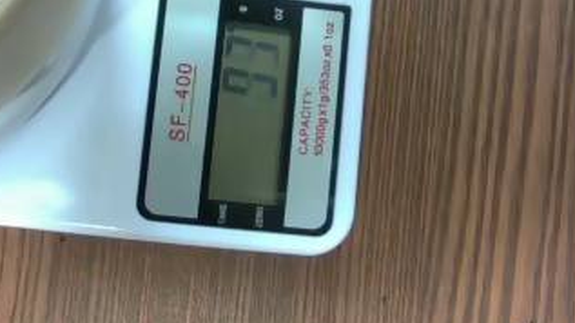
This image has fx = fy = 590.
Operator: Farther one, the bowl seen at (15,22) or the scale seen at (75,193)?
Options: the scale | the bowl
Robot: the scale
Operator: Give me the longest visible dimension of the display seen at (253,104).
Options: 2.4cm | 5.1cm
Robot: 5.1cm
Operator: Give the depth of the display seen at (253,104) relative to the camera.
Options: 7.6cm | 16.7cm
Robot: 16.7cm
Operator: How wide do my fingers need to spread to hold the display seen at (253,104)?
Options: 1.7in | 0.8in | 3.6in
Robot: 0.8in
